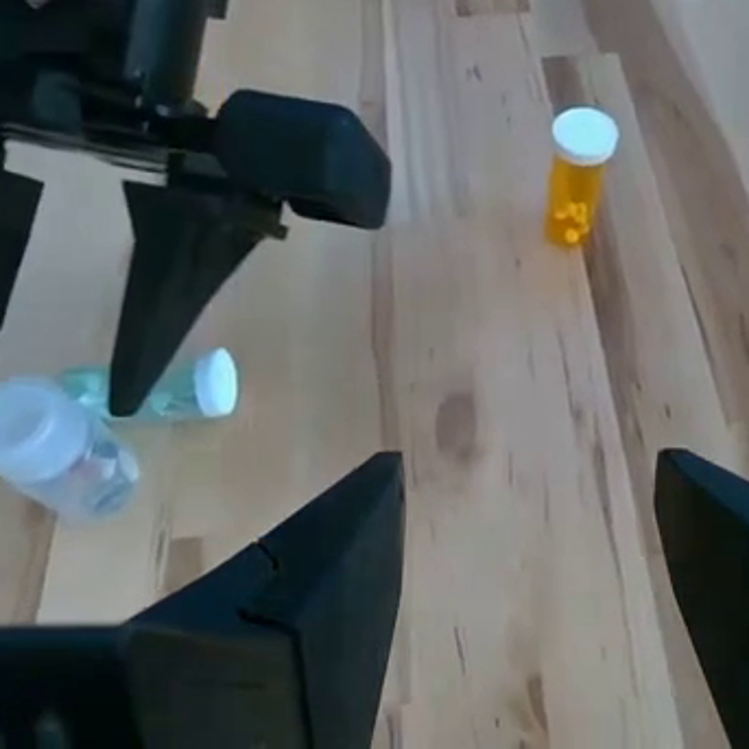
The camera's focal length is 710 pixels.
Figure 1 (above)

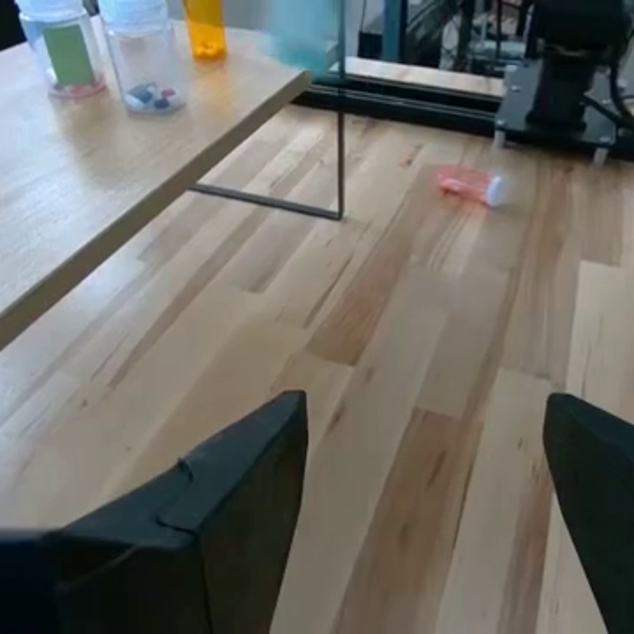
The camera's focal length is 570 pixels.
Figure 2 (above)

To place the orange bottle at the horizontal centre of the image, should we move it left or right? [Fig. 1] Left
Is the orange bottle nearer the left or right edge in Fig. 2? Left
